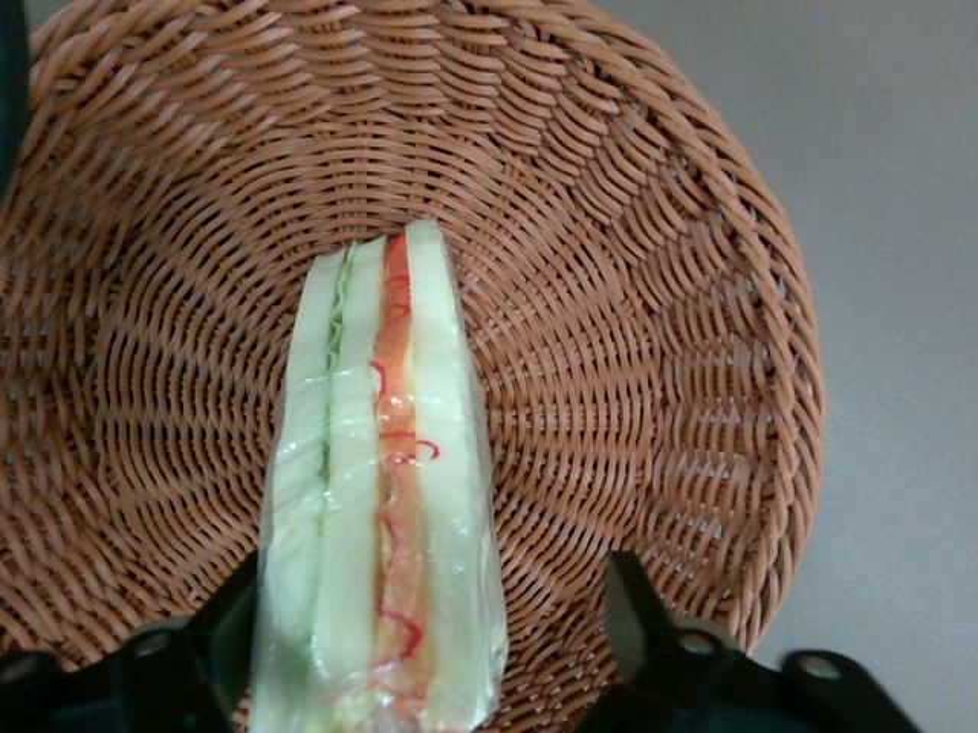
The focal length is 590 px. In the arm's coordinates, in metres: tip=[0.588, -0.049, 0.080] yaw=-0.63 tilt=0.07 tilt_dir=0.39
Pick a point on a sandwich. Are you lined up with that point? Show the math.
Sandwich: pixel (384, 504)
Where the gripper would land: (449, 564)
Error right in the picture ≈ -0.014 m
Error up in the picture ≈ 0.026 m
Picture right, in the arm's axes = (cos(yaw), sin(yaw)) = (cos(-0.63), sin(-0.63)) = (0.808, -0.589)
Picture up, in the arm's axes = (-sin(yaw), cos(yaw)) = (0.589, 0.808)
Move = error right × picture right + error up × picture up = -0.014 × (0.808, -0.589) + 0.026 × (0.589, 0.808) = (0.004, 0.029) m
Target = tip + move = (0.588, -0.049) + (0.004, 0.029) = (0.592, -0.020) m
Length of the move = √(0.004² + 0.029²) = 0.029 m
Lined up (within 0.02 m)? 0.029 ≥ 0.02, so no
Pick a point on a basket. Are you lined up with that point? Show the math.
Basket: pixel (688, 306)
Where the gripper would land: (449, 564)
Error right in the picture ≈ 0.083 m
Error up in the picture ≈ 0.070 m
Picture right, in the arm's axes = (cos(yaw), sin(yaw)) = (cos(-0.63), sin(-0.63)) = (0.808, -0.589)
Picture up, in the arm's axes = (-sin(yaw), cos(yaw)) = (0.589, 0.808)
Move = error right × picture right + error up × picture up = 0.083 × (0.808, -0.589) + 0.070 × (0.589, 0.808) = (0.108, 0.008) m
Target = tip + move = (0.588, -0.049) + (0.108, 0.008) = (0.696, -0.041) m
Length of the move = √(0.108² + 0.008²) = 0.108 m
Lined up (within 0.02 m)? 0.108 ≥ 0.02, so no
